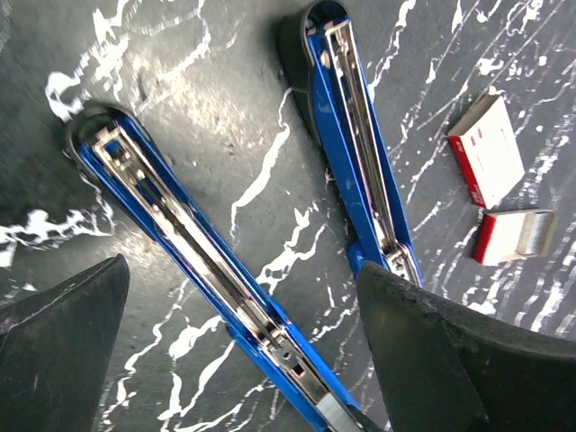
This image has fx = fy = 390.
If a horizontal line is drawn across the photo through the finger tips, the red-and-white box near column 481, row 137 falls above it.
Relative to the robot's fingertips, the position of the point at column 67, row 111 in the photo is higher.
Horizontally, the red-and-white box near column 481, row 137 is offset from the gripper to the right.
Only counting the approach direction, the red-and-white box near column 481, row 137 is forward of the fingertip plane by 11.6 centimeters.
